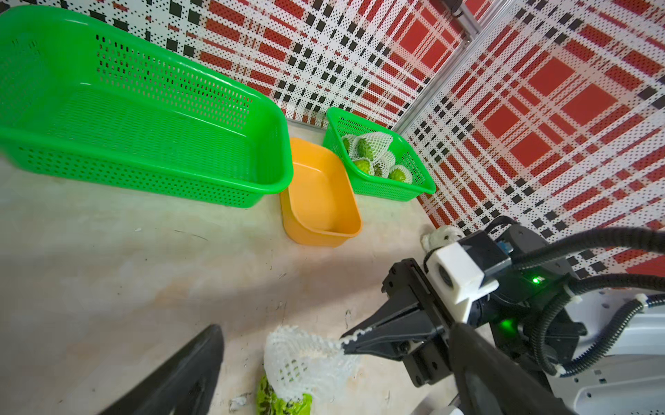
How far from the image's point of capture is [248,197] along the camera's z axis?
1.272 ft

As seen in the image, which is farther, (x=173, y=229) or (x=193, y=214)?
(x=193, y=214)

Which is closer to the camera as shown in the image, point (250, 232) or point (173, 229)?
point (173, 229)

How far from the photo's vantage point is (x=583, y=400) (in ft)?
1.071

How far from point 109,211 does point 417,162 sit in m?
0.780

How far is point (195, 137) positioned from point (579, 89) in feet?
2.960

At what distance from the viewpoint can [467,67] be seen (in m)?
0.781

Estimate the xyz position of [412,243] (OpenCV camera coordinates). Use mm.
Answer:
(218, 102, 669)

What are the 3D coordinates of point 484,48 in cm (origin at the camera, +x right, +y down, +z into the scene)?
(47.1, -46.6, 74.0)

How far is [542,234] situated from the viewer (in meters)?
0.634

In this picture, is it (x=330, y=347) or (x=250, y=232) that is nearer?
(x=330, y=347)

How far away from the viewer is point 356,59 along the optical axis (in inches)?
26.75

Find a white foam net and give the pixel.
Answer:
(306, 359)

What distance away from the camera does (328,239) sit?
17.46 inches

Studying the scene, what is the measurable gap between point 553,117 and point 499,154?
0.468 ft

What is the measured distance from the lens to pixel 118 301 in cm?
26.9

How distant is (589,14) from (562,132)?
264 millimetres

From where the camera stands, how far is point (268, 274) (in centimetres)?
38.5
